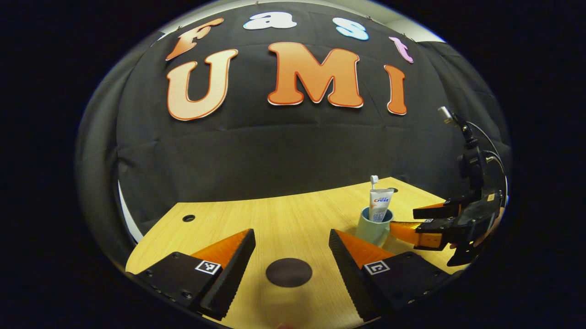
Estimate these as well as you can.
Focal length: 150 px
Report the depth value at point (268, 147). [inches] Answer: 21.8 inches.
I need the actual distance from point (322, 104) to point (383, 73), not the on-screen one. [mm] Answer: 439 millimetres.
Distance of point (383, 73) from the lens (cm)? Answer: 49.2 centimetres.
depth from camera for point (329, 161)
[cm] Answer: 63.1 centimetres.
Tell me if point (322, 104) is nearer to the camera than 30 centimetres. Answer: No.
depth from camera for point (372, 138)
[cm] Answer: 63.6 centimetres.
